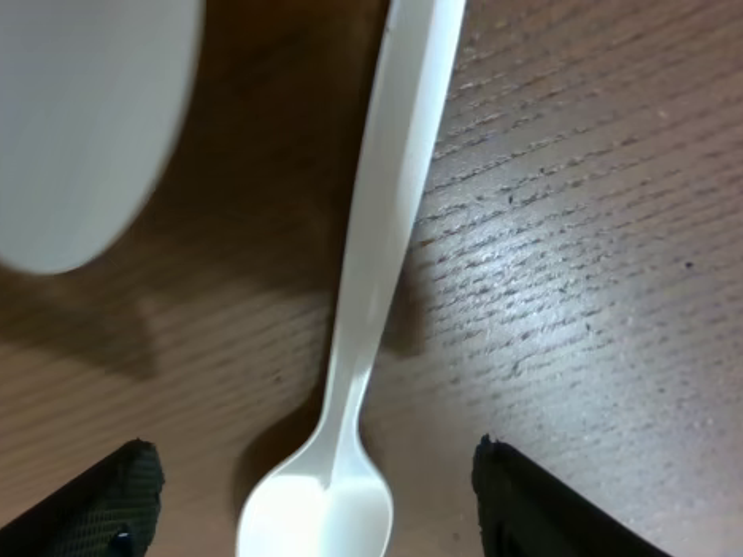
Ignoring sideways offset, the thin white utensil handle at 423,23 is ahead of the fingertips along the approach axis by 0.4 in.
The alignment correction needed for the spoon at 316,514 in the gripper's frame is 0.1 in right and 1.1 in down.
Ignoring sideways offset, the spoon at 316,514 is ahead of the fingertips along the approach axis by 0.5 in.
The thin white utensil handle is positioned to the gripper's right.
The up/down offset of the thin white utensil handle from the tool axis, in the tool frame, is 2.9 in up.
